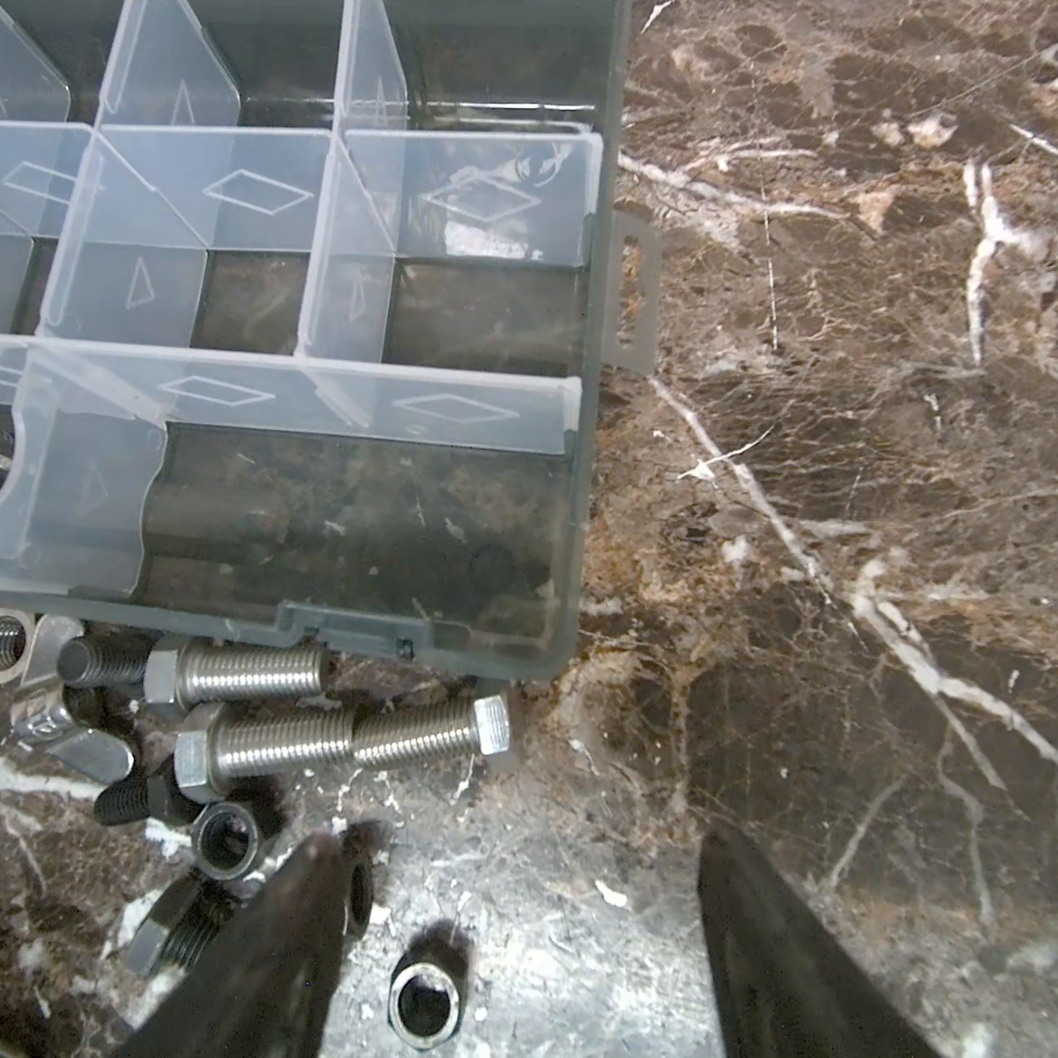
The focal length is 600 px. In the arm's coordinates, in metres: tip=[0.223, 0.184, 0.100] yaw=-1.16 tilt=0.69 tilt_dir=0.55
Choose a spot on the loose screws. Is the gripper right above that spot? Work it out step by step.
Loose screws: at (265, 732)
Spot straight below the gripper: (553, 765)
Offset right in the image ≈ -0.085 m
Offset up in the image ≈ 0.011 m
Image right, in the arm's axes = (cos(yaw), sin(yaw)) = (cos(-1.16), sin(-1.16)) = (0.399, -0.917)
Image up, in the arm's axes = (-sin(yaw), cos(yaw)) = (0.917, 0.399)
Move = offset right * image right + offset up * image up = -0.085 * (0.399, -0.917) + 0.011 * (0.917, 0.399) = (-0.024, 0.082) m
Target = tip + move = (0.223, 0.184) + (-0.024, 0.082) = (0.199, 0.266) m
Distance to move = sqrt((-0.024)^2 + 0.082^2) = 0.085 m
Lined up (within 0.02 m)? 0.085 >= 0.02, so no
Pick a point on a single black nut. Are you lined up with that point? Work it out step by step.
Single black nut: at (425, 1000)
Spot straight below the gripper: (553, 765)
Offset right in the image ≈ -0.038 m
Offset up in the image ≈ -0.059 m
Image right, in the arm's axes = (cos(yaw), sin(yaw)) = (cos(-1.16), sin(-1.16)) = (0.399, -0.917)
Image up, in the arm's axes = (-sin(yaw), cos(yaw)) = (0.917, 0.399)
Move = offset right * image right + offset up * image up = -0.038 * (0.399, -0.917) + (-0.059) * (0.917, 0.399) = (-0.069, 0.011) m
Target = tip + move = (0.223, 0.184) + (-0.069, 0.011) = (0.154, 0.195) m
Distance to move = sqrt((-0.069)^2 + 0.011^2) = 0.070 m
Lined up (within 0.02 m)? 0.070 >= 0.02, so no
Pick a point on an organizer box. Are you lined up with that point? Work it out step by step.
Organizer box: at (582, 511)
Spot straight below the gripper: (553, 765)
Offset right in the image ≈ 0.011 m
Offset up in the image ≈ 0.063 m
Image right, in the arm's axes = (cos(yaw), sin(yaw)) = (cos(-1.16), sin(-1.16)) = (0.399, -0.917)
Image up, in the arm's axes = (-sin(yaw), cos(yaw)) = (0.917, 0.399)
Move = offset right * image right + offset up * image up = 0.011 * (0.399, -0.917) + 0.063 * (0.917, 0.399) = (0.062, 0.015) m
Target = tip + move = (0.223, 0.184) + (0.062, 0.015) = (0.285, 0.199) m
Distance to move = sqrt(0.062^2 + 0.015^2) = 0.064 m
Lined up (within 0.02 m)? 0.064 >= 0.02, so no
